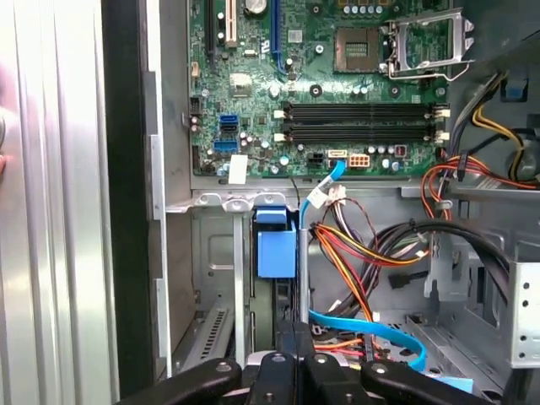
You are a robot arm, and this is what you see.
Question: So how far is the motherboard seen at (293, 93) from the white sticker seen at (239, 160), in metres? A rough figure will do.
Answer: It comes to 0.10 metres.

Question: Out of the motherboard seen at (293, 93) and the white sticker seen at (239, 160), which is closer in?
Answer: The white sticker is closer to the camera.

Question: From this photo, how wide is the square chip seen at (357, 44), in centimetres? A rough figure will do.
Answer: 4 centimetres

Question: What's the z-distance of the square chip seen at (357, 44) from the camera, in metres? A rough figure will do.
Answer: It's roughly 0.31 metres from the lens.

